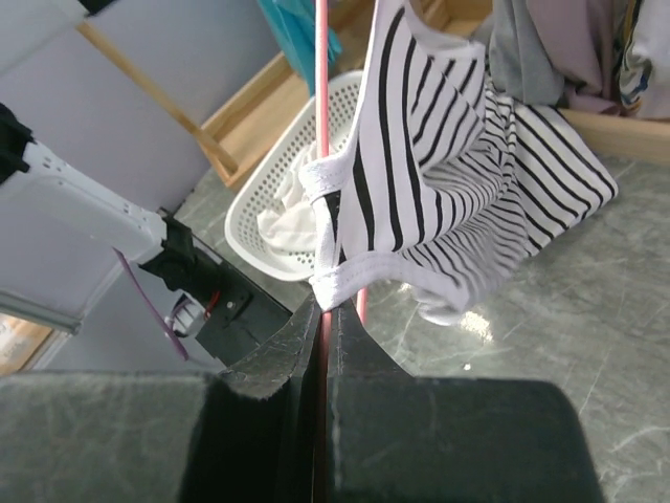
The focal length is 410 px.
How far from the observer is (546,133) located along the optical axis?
0.510m

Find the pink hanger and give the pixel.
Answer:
[321, 95]

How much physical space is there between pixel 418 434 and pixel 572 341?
474mm

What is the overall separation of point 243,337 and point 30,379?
621 mm

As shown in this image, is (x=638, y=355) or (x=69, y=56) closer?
(x=638, y=355)

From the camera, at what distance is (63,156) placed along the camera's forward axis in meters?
0.750

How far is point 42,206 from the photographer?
18.90 inches

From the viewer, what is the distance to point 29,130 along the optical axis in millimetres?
467

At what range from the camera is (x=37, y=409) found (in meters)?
0.032

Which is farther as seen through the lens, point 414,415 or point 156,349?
point 156,349

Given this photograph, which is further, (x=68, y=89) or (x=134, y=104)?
(x=134, y=104)

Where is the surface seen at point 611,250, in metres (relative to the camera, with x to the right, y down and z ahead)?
(0.301, 0.002, 0.455)

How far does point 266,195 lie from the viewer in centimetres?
68.4

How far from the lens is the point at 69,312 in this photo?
84.9cm

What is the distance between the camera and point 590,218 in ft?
1.580

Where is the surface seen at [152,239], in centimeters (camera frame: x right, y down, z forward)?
(-26.4, -1.4, 56.9)

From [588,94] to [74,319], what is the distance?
0.981 meters

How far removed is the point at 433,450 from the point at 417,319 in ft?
1.658
